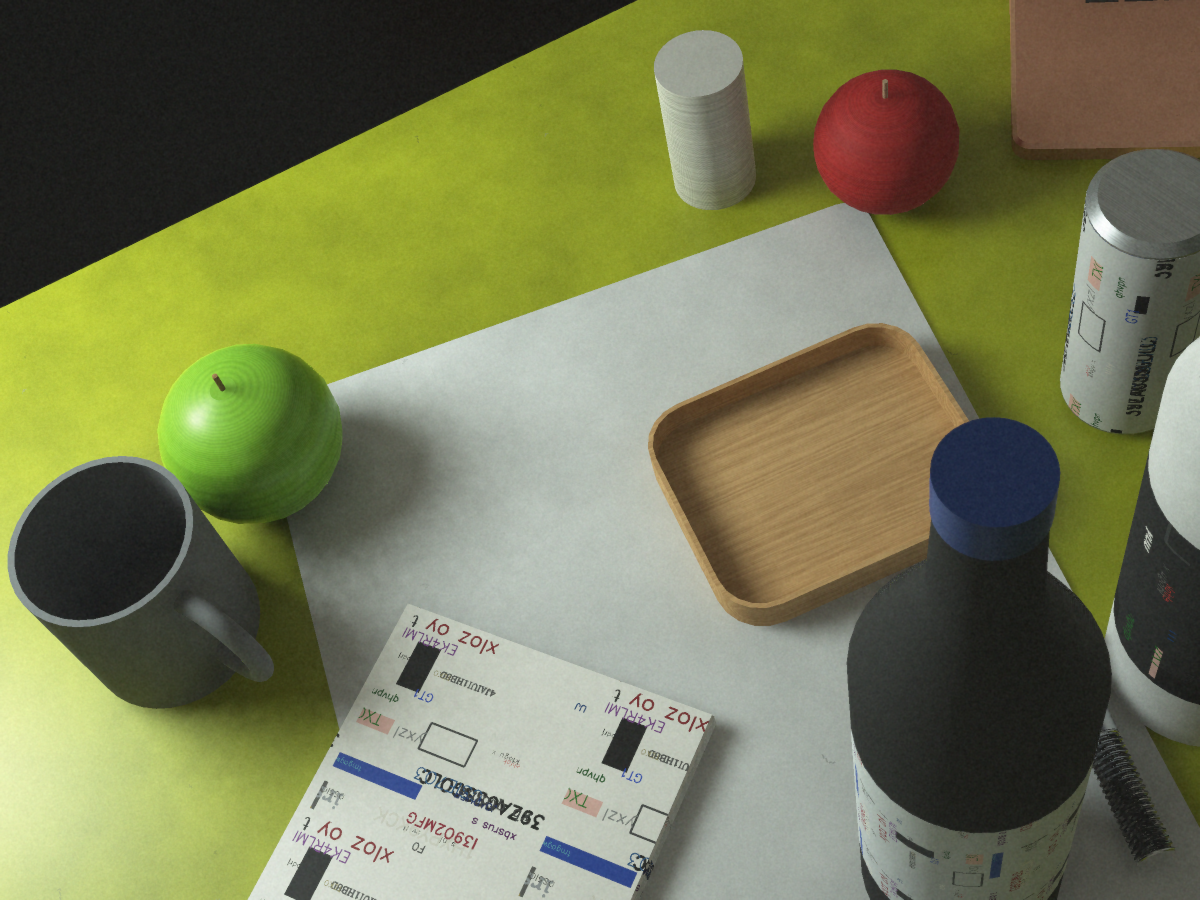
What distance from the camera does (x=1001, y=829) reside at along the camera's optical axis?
50.5 cm

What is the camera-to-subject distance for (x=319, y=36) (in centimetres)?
231.0

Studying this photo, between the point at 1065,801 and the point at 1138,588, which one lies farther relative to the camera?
the point at 1138,588

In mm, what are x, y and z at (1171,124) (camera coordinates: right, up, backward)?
(273, 155, -807)

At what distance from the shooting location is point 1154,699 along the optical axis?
64.7cm

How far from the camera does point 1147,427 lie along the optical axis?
73.1 cm

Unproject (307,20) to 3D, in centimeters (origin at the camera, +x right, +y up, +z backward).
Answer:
(-40.3, 59.2, -233.0)

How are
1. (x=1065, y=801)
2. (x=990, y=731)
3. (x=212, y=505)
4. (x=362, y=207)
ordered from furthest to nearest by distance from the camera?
(x=362, y=207)
(x=212, y=505)
(x=1065, y=801)
(x=990, y=731)

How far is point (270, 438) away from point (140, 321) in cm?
17.1

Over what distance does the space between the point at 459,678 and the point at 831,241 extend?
0.280 meters

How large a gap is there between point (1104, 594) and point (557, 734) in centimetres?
23.4

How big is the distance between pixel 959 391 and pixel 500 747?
0.260 metres

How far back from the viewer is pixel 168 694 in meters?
0.731

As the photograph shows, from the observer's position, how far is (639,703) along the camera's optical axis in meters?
0.698

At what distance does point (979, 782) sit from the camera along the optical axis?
0.475 metres

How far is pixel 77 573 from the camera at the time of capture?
0.746 m

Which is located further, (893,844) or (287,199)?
(287,199)
